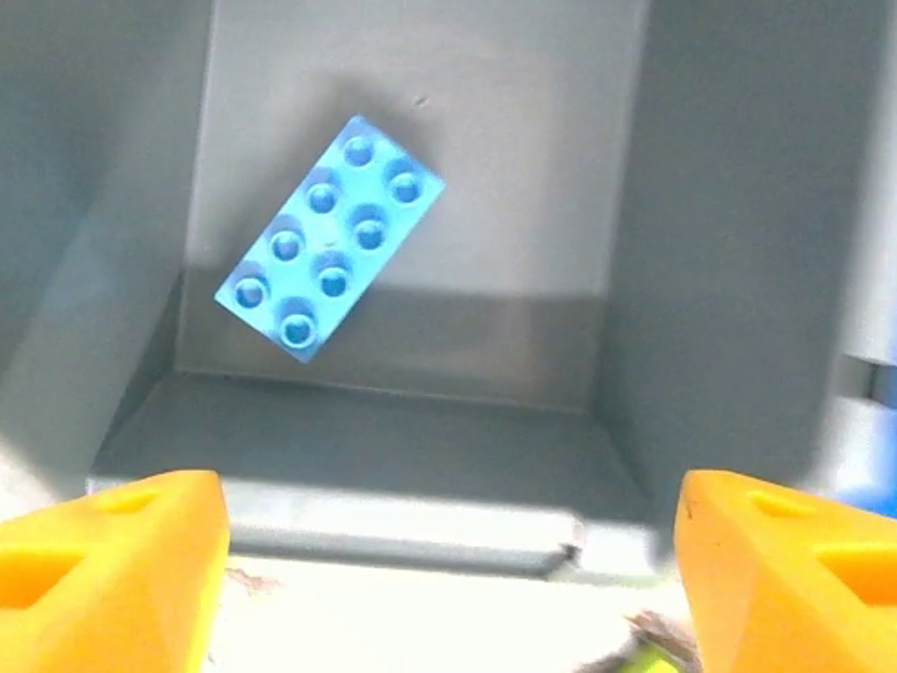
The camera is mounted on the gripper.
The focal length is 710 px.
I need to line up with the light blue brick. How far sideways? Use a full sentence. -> I need to move sideways to line up with the light blue brick, and the move is 0.03 m left.
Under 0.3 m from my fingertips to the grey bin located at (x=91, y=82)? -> Yes
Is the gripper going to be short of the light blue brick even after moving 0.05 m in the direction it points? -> Yes
